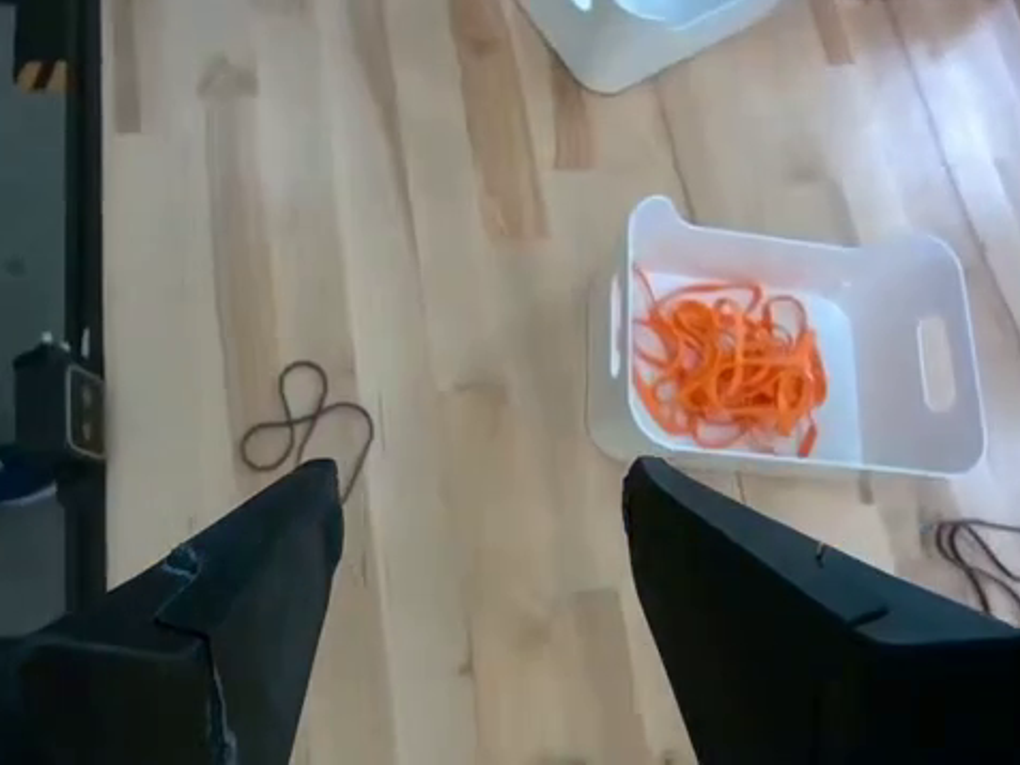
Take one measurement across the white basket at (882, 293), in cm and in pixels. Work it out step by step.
Physical size ≈ 20.3 cm
Edges: (592, 325), (973, 353)
Apparent size = √((973 - 592)² + (353 - 325)²) = 382 px
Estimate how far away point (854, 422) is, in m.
0.436
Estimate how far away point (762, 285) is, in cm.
44.7
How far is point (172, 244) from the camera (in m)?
0.413
